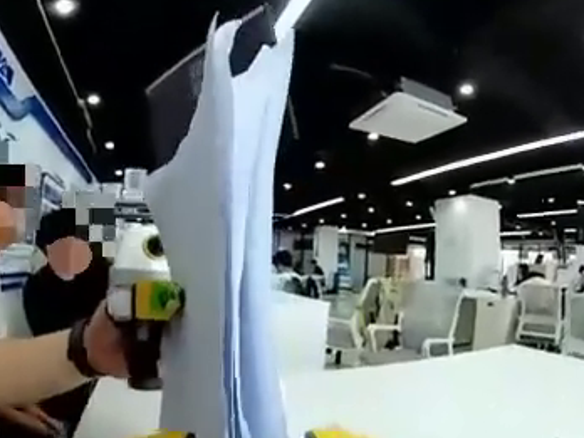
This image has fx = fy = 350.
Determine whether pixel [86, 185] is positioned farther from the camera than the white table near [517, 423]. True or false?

true

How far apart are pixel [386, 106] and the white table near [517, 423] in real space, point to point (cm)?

around 315.4 centimeters

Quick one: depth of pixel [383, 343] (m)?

around 2.458 meters

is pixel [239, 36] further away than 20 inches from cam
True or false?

true

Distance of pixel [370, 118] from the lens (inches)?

around 136.0 inches

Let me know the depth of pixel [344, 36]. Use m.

around 2.718 meters

